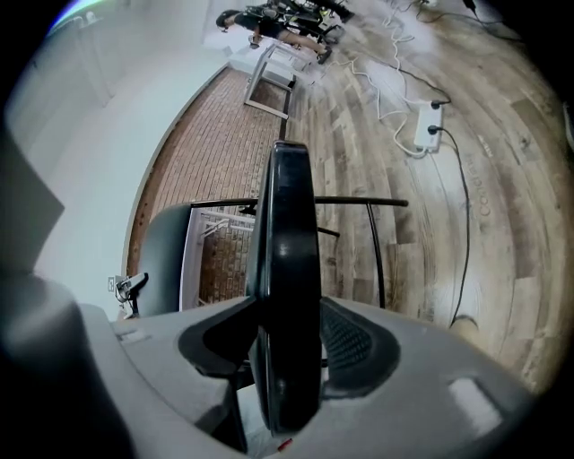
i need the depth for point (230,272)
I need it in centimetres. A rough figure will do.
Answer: roughly 120 centimetres
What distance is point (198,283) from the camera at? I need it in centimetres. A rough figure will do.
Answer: roughly 90 centimetres
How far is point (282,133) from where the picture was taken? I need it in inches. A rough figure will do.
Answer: roughly 70 inches
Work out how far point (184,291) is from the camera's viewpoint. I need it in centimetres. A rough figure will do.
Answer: roughly 57 centimetres
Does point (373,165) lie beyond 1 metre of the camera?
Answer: no
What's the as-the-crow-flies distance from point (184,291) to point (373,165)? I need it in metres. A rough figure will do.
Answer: roughly 1.13 metres
